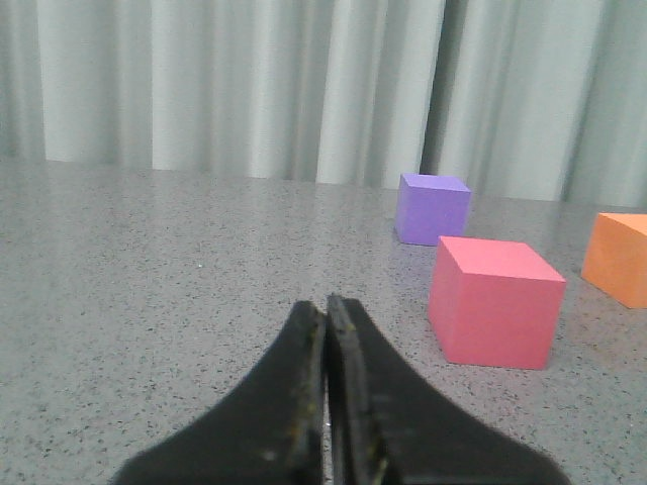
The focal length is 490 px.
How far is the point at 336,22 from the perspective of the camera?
650mm

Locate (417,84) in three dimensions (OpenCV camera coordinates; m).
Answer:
(0.126, -0.185, 0.677)

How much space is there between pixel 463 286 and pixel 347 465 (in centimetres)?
21.7

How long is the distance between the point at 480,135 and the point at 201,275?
49.0cm

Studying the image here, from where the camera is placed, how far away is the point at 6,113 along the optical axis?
694 mm

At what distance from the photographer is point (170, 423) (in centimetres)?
23.4

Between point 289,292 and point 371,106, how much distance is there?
410 mm

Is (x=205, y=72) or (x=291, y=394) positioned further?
(x=205, y=72)

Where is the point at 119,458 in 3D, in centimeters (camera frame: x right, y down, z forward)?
(-8.7, 10.1, 21.2)

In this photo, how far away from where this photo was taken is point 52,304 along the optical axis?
0.327 m

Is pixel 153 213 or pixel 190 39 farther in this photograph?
pixel 190 39

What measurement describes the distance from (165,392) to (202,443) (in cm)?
21.3

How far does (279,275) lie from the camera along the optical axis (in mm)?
399

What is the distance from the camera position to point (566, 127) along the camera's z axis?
27.28 inches

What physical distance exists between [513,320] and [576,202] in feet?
1.690

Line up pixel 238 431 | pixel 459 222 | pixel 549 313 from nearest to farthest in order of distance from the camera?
pixel 238 431
pixel 549 313
pixel 459 222

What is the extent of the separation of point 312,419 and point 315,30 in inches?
26.45

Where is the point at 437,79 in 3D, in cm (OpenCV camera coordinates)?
(15.7, -19.6, 69.4)

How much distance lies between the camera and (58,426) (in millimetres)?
226

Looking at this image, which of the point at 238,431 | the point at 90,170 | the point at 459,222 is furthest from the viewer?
the point at 90,170

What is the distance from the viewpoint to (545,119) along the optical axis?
0.700 metres

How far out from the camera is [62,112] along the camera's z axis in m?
0.674

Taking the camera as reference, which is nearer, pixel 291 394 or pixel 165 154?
pixel 291 394
